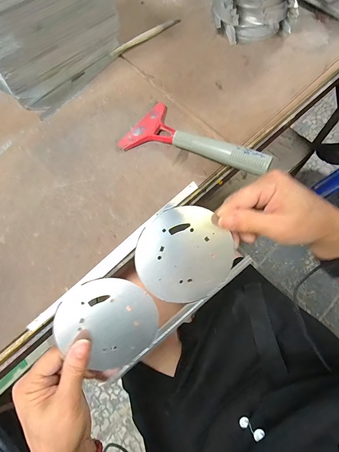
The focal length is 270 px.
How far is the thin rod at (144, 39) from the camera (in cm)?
48.0
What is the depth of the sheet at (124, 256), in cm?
26.1
